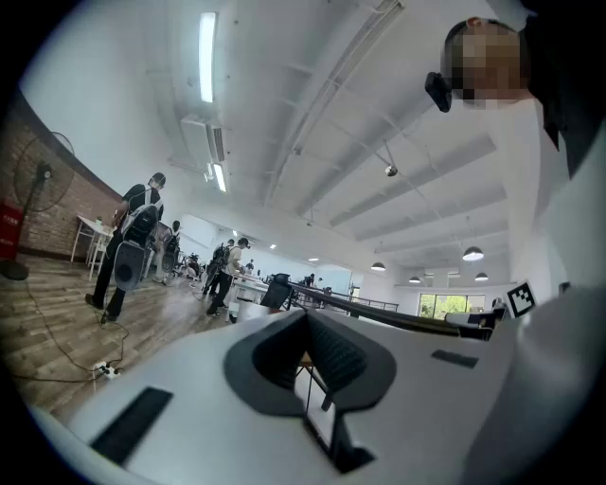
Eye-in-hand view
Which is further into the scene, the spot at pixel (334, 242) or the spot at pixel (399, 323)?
spot at pixel (334, 242)
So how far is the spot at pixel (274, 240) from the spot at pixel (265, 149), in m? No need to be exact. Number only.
3.0
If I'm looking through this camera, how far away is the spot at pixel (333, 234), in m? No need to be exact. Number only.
5.5
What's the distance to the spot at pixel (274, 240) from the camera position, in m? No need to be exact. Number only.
4.9
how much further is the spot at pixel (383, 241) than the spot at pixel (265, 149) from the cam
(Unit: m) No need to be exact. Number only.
2.5
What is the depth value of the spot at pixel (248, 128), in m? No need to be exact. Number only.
2.2
